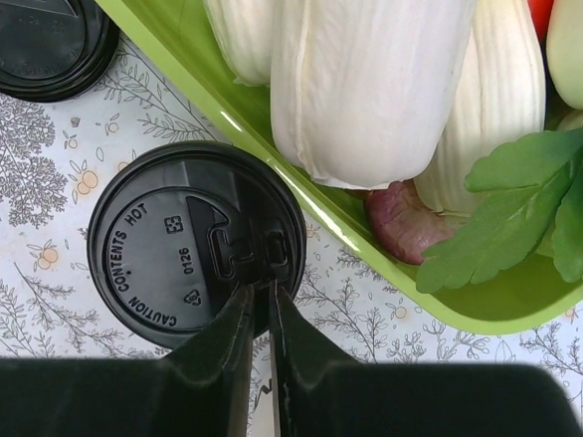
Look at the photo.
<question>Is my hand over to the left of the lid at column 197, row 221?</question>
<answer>nope</answer>
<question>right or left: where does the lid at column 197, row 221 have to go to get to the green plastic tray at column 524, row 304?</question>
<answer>right</answer>
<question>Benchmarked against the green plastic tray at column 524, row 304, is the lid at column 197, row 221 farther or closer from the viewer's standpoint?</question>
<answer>closer</answer>
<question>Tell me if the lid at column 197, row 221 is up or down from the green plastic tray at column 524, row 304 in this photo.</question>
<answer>up</answer>
